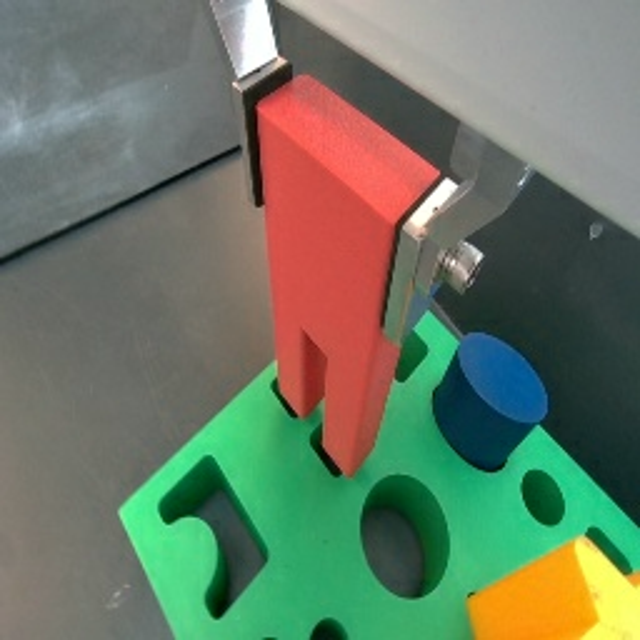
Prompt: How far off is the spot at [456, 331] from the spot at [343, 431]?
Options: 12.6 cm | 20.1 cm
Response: 20.1 cm

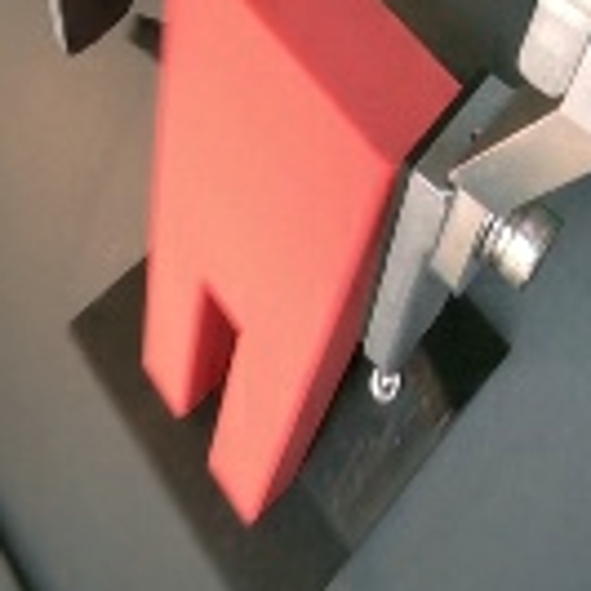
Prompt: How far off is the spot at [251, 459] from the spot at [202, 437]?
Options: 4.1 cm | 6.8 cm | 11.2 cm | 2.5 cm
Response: 4.1 cm

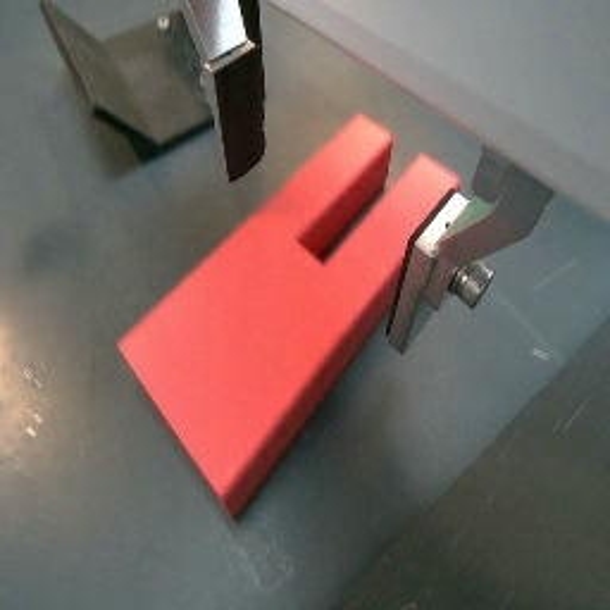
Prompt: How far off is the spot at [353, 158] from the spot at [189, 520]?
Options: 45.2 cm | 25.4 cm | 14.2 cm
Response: 14.2 cm

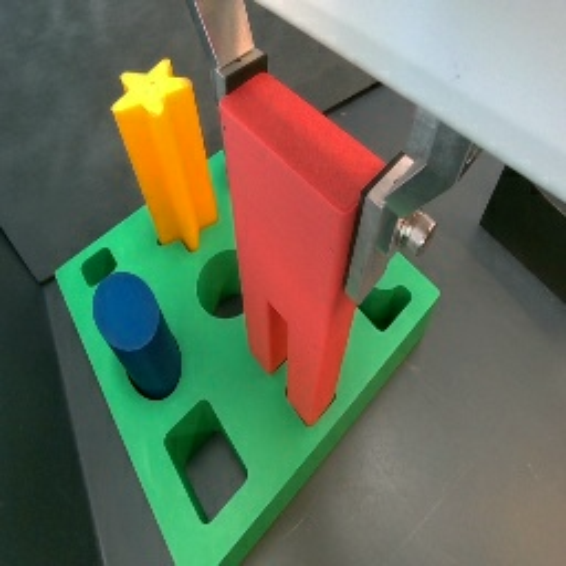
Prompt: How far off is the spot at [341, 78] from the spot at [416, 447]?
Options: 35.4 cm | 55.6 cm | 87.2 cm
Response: 35.4 cm

